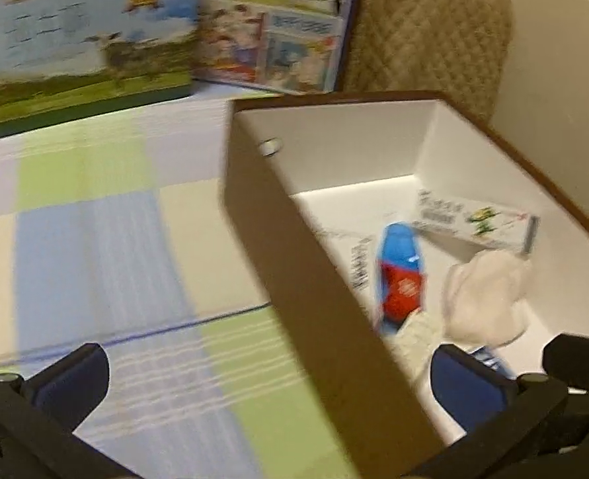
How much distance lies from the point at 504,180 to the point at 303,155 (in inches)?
7.81

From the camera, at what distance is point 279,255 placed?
14.08 inches

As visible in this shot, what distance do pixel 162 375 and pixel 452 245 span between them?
0.294m

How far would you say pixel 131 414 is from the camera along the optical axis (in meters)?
0.308

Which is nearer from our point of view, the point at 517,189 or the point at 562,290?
the point at 562,290

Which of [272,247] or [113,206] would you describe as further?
[113,206]

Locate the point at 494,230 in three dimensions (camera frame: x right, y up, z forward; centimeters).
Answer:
(17.9, 0.7, 41.7)

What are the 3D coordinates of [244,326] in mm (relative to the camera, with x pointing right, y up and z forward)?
(-38, -68, 381)

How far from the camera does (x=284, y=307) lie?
0.367 meters

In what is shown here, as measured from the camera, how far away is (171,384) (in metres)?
0.332

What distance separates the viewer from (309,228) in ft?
0.993

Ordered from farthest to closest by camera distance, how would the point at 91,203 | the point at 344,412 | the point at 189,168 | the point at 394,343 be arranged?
the point at 189,168 → the point at 91,203 → the point at 394,343 → the point at 344,412

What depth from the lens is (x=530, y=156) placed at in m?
0.923

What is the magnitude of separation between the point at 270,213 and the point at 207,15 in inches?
14.93

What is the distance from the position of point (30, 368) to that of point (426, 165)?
1.481 feet

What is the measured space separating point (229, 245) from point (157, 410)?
0.173 metres

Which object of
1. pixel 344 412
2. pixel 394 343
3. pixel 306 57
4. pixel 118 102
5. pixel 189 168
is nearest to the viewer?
pixel 344 412

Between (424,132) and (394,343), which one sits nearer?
(394,343)

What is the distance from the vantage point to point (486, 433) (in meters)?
0.074

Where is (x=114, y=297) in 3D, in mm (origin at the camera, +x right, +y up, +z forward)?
(-145, -47, 377)

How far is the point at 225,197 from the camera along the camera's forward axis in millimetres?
455

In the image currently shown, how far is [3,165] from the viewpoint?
1.533ft
